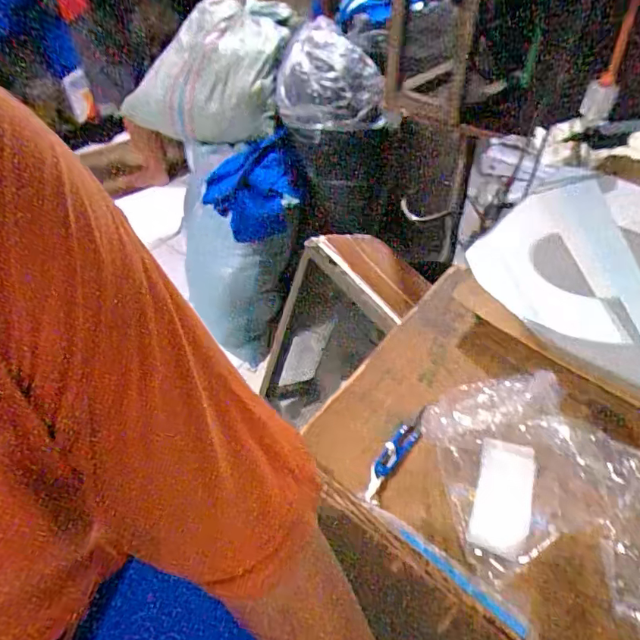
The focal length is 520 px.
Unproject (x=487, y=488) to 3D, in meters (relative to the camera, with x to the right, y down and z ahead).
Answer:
(0.205, 0.206, 0.631)

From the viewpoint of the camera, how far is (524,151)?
1.117m

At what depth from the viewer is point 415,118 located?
150.7 cm

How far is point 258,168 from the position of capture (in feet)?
5.050

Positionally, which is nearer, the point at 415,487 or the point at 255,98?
the point at 415,487

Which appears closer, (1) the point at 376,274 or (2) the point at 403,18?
(1) the point at 376,274

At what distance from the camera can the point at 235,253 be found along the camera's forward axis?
1633mm

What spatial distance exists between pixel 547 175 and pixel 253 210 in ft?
2.794

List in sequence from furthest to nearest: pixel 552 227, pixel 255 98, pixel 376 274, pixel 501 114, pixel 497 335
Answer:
pixel 255 98 → pixel 501 114 → pixel 376 274 → pixel 552 227 → pixel 497 335

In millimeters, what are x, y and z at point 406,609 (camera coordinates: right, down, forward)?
(87, 292, 522)

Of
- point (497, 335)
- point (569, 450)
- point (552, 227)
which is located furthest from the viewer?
point (552, 227)

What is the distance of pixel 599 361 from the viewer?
0.685 m

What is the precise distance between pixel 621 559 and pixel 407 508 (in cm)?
23.2

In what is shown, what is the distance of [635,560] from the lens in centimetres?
55.1

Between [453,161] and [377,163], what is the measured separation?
0.802ft

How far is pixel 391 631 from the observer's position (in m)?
0.508

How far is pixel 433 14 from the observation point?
153.5 centimetres

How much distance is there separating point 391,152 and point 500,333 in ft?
3.377

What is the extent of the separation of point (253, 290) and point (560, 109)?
1.012m

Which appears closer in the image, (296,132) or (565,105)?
(565,105)

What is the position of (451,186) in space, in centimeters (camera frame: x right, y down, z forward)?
(41.9, -42.6, 164.6)

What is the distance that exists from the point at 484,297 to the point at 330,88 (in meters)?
1.030

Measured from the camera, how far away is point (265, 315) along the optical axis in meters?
1.653
